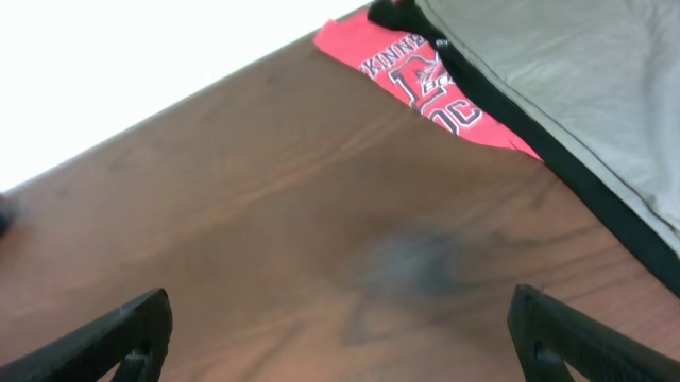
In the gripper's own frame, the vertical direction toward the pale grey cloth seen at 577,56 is up.
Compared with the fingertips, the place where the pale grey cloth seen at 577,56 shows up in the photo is higher.
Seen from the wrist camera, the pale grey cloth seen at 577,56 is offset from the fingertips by 0.275 m to the right.
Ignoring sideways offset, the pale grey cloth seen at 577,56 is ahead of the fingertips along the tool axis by 0.353 m.
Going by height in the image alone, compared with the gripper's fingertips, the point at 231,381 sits lower.
